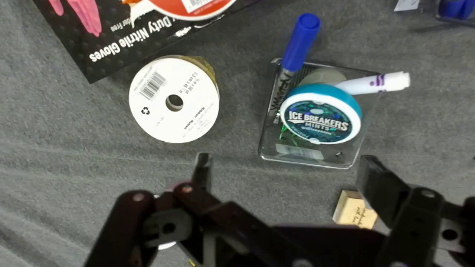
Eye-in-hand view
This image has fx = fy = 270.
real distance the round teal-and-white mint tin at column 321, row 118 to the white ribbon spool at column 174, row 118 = 164 mm.
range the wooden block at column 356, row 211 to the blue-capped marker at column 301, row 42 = 283 mm.
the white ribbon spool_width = 101 mm.
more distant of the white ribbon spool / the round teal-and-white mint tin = The white ribbon spool.
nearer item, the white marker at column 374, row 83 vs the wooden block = The white marker.
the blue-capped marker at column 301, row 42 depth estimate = 191 mm.
